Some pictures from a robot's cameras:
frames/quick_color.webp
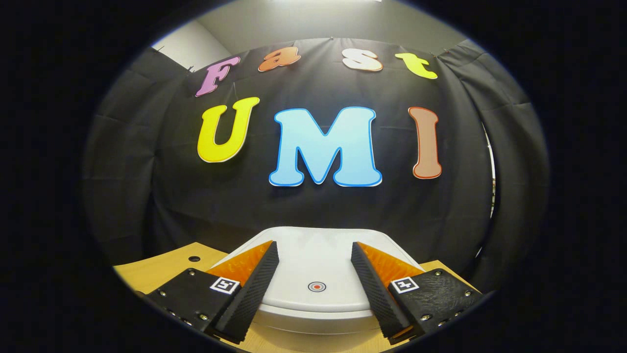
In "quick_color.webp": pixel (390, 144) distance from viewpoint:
44 cm.
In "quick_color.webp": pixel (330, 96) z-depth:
47 cm.
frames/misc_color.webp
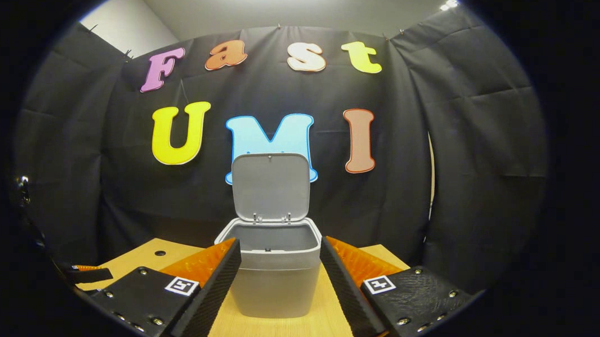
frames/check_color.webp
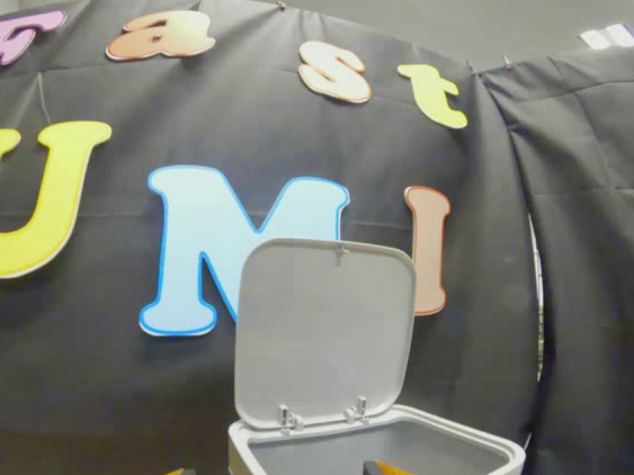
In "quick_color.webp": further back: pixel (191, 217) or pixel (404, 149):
Pixel (191, 217).
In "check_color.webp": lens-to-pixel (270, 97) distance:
75 cm.
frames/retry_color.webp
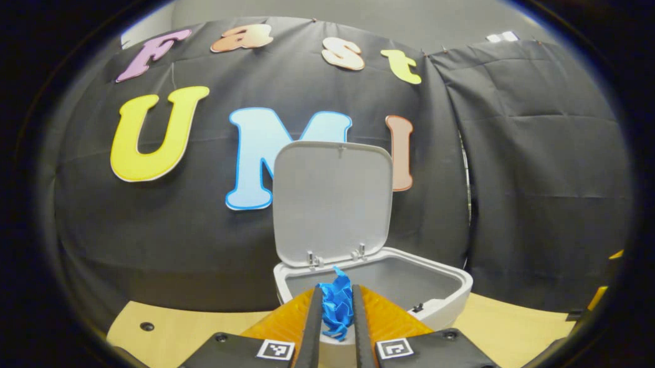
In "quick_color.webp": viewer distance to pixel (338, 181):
45 cm.
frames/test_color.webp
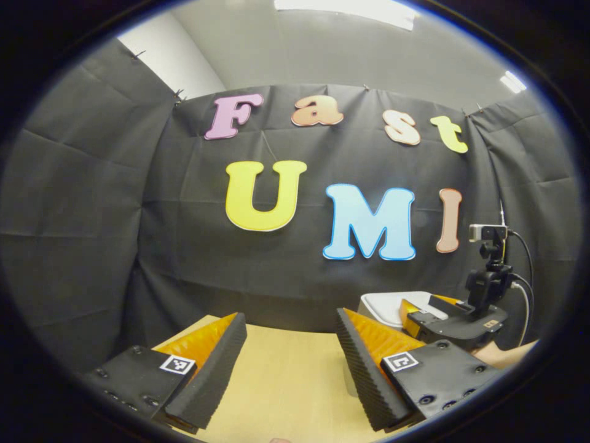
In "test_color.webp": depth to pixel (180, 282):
79 cm.
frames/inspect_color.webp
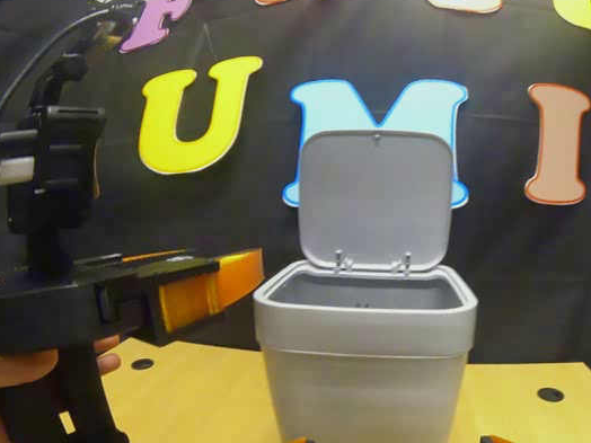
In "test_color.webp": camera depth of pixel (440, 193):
71 cm.
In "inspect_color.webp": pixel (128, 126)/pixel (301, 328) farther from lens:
Pixel (128, 126).
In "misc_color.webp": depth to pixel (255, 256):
26 cm.
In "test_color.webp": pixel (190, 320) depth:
78 cm.
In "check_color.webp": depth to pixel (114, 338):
50 cm.
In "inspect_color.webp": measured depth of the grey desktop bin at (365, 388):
26 cm.
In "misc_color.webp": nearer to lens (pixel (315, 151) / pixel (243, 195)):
Pixel (243, 195).
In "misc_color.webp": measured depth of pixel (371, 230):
75 cm.
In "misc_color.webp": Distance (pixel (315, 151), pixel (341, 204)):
27 cm.
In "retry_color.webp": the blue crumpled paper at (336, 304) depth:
13 cm.
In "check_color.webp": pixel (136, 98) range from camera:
61 cm.
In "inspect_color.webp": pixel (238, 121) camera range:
74 cm.
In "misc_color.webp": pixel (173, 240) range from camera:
65 cm.
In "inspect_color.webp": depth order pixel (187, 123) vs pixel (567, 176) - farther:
Pixel (187, 123).
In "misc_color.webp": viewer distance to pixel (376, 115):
70 cm.
